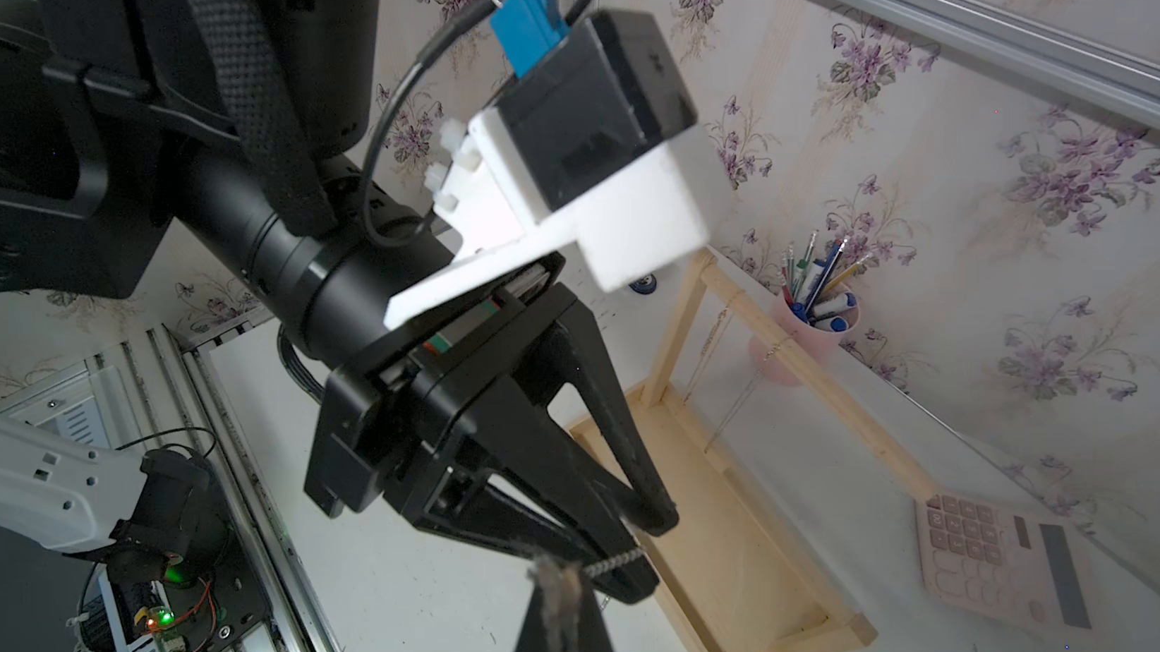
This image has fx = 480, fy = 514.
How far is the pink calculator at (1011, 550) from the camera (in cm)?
53.3
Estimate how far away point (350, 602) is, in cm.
47.3
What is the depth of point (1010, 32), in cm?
40.7
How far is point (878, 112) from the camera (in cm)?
54.9
